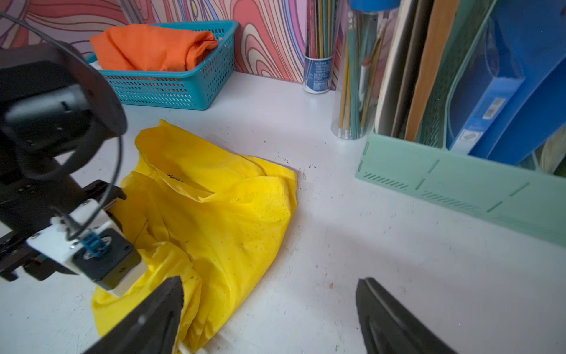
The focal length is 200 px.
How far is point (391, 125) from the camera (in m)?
0.257
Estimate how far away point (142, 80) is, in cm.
44.9
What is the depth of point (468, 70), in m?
0.229
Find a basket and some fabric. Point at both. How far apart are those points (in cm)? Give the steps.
Basket: pixel (187, 90), depth ~ 44.2 cm
Fabric: pixel (134, 47), depth ~ 43.7 cm
Gap across the image ~ 14.4 cm
Depth gap = 44.2 - 43.7 = 0.5 cm
Straight-line distance = sqrt(gap across the image**2 + depth gap**2) = sqrt(14.4**2 + 0.5**2) = 14.4 cm
